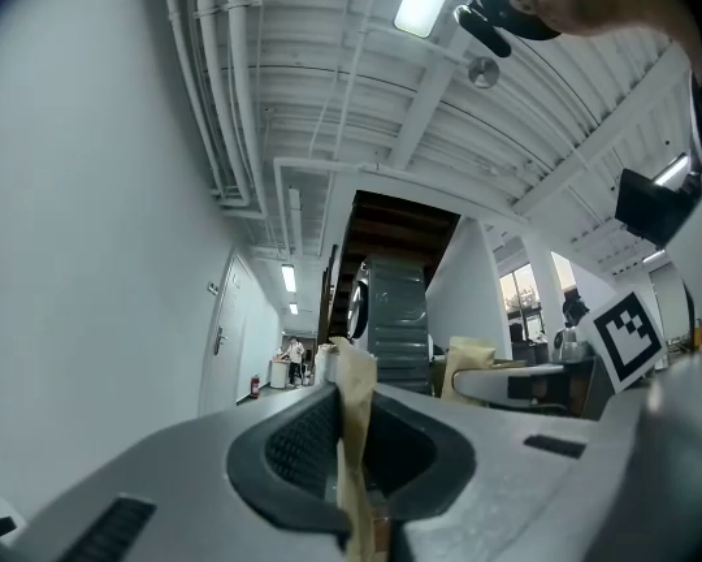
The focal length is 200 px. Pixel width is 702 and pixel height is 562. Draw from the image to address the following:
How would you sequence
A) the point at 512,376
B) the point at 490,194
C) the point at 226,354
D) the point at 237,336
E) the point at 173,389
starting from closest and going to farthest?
the point at 512,376
the point at 173,389
the point at 490,194
the point at 226,354
the point at 237,336

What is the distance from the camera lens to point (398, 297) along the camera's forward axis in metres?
1.40

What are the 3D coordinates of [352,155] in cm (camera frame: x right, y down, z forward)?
(2.3, -112.0, 159.5)

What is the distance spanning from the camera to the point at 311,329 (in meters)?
4.17

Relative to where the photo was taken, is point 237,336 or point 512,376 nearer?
point 512,376

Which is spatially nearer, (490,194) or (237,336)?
(490,194)

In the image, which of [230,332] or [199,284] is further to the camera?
[230,332]

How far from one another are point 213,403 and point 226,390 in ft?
1.22

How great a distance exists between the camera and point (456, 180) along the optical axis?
177.6cm

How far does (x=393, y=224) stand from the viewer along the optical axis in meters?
2.18

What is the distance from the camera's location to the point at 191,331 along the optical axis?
1.39 meters

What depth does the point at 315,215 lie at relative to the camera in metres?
2.30

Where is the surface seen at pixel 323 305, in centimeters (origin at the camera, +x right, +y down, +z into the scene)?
(-42.8, 36.8, 295.7)

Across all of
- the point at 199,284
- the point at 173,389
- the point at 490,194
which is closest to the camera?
the point at 173,389

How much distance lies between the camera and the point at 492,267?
1.73 meters

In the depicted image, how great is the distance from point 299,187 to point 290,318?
297.1cm

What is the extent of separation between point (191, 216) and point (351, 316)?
1.53 m

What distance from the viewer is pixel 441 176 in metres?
1.74

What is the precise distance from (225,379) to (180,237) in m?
1.84

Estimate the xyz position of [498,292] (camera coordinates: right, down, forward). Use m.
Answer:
(1.413, 0.090, 1.635)

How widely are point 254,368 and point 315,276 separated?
214.4cm

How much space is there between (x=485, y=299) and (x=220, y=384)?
309.4cm

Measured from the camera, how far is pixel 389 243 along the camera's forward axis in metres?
2.28
